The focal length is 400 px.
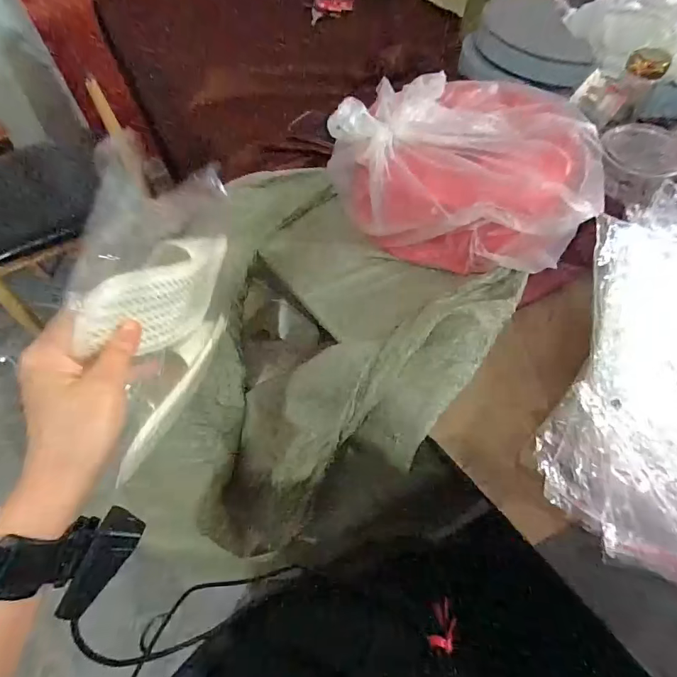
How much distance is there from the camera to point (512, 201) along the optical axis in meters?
0.417

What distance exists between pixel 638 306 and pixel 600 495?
0.218 m

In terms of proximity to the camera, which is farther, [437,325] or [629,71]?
[629,71]

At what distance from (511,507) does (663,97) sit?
73.1 centimetres

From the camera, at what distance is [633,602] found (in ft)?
1.154

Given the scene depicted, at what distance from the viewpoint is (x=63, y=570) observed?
0.270 m

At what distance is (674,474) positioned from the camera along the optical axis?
38.6cm

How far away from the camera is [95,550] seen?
286 millimetres

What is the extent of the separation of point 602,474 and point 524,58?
664 mm

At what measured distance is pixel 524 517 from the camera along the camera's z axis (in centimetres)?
39.3

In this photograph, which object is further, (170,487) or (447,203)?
(170,487)

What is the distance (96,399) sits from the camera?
0.867 ft

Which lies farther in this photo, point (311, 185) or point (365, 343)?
point (311, 185)

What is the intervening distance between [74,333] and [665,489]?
1.713 ft

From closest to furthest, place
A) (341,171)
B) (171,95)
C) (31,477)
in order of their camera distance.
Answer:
1. (31,477)
2. (341,171)
3. (171,95)

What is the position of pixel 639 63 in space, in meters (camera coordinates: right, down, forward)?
(0.439, -0.401, 0.584)

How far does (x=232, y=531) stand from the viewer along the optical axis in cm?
60.4

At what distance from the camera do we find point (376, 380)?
458mm

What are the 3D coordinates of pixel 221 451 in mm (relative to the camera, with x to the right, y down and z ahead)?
(-190, 183, 650)

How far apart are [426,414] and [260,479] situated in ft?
1.069

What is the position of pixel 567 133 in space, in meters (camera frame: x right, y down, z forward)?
(0.265, -0.238, 0.465)

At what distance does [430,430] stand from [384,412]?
2.17 inches

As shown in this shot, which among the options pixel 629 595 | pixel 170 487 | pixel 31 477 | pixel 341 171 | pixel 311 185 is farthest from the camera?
pixel 170 487
